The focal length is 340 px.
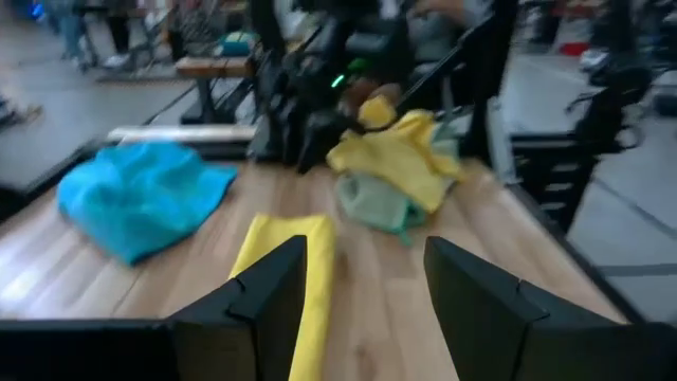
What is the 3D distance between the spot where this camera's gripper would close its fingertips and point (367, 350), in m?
0.23

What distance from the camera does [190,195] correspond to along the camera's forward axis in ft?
1.68

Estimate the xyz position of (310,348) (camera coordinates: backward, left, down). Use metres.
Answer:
(-0.301, 0.027, 0.137)

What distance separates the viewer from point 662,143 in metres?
2.81

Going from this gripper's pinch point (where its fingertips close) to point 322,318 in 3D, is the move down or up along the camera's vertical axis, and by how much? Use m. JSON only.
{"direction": "down", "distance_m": 0.101}

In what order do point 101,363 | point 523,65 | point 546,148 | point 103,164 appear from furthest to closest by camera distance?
point 523,65 → point 546,148 → point 103,164 → point 101,363

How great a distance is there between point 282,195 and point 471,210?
0.28 m

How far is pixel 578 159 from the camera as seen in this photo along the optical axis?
0.64m

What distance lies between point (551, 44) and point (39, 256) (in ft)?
20.36

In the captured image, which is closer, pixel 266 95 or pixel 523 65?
pixel 266 95

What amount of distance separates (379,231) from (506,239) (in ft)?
0.53

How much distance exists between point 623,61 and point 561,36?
5496 mm

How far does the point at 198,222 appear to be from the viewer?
46.1cm

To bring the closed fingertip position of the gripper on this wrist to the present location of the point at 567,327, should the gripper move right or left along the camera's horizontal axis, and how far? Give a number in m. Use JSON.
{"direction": "right", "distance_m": 0.026}

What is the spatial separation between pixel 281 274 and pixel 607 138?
780 mm

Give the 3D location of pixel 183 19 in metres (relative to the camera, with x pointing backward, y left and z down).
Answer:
(-4.861, 2.255, -2.489)

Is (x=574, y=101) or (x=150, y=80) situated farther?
(x=150, y=80)

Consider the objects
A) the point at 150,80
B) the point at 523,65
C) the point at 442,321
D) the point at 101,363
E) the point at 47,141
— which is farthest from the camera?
the point at 523,65

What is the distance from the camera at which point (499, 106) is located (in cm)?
58.8

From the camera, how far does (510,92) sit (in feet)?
13.03

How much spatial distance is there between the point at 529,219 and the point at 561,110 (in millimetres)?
3627

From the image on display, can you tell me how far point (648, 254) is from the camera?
162.9 cm

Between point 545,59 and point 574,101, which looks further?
point 545,59

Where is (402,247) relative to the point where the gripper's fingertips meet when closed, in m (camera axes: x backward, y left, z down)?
(-0.313, -0.066, 0.047)

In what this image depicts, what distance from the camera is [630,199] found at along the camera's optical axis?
6.741ft

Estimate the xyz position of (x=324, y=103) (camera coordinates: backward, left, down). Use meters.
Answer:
(-0.432, 0.021, -0.114)

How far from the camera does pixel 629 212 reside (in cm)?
194.3
